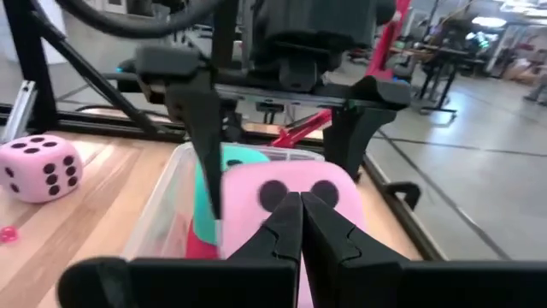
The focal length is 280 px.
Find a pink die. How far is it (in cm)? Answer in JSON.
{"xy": [40, 162], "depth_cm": 38.5}
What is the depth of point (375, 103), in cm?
19.4
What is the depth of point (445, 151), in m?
3.129
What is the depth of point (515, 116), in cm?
477.9
